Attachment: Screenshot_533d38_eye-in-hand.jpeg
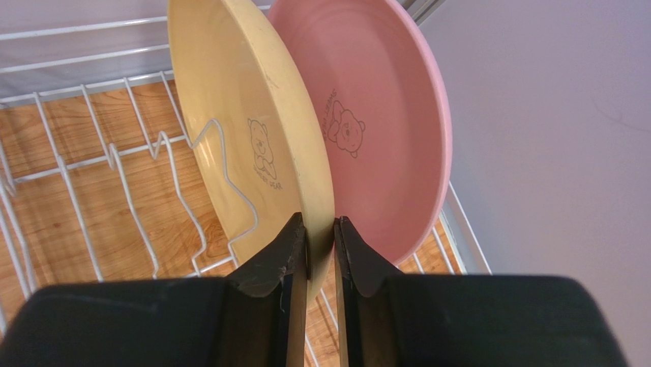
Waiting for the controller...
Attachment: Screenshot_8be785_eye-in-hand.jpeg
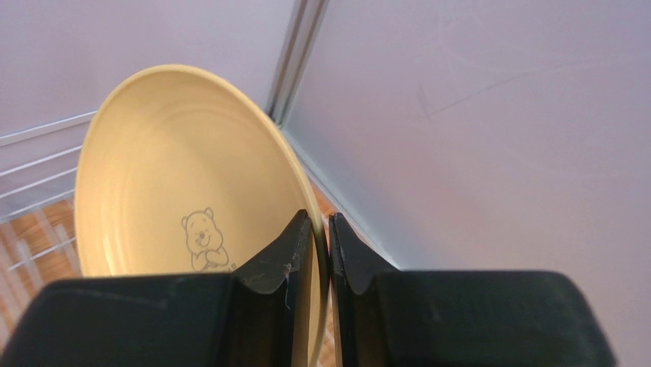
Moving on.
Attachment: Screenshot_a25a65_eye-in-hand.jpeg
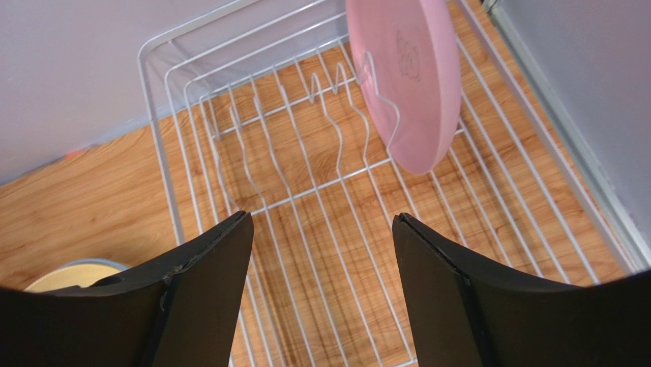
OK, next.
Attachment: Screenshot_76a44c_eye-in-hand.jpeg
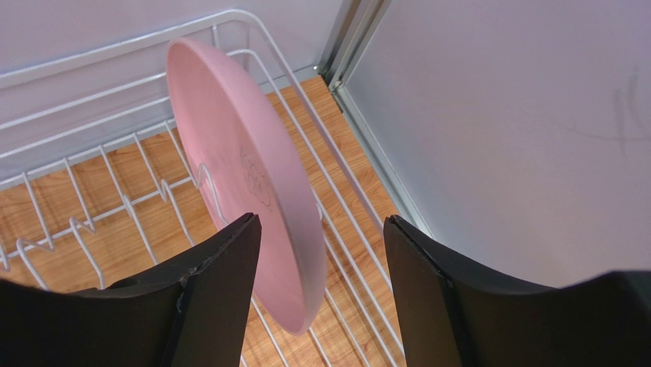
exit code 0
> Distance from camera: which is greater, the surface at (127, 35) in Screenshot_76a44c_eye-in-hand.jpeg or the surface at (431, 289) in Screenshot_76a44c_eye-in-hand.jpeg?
The surface at (127, 35) in Screenshot_76a44c_eye-in-hand.jpeg is the more distant one.
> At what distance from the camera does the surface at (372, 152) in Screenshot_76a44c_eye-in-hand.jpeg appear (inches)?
The depth is 15.6 inches.
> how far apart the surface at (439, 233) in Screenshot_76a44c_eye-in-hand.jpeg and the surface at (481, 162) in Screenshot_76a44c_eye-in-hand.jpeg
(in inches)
About 4.4 inches.
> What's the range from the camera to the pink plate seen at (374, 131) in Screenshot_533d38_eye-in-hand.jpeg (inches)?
Somewhere near 8.3 inches.
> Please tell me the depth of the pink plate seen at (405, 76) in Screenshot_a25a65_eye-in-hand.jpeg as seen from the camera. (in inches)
Around 10.9 inches.
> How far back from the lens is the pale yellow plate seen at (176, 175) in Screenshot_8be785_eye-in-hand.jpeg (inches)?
Looks like 8.1 inches.
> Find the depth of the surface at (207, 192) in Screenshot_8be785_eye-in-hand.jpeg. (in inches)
The depth is 7.8 inches.
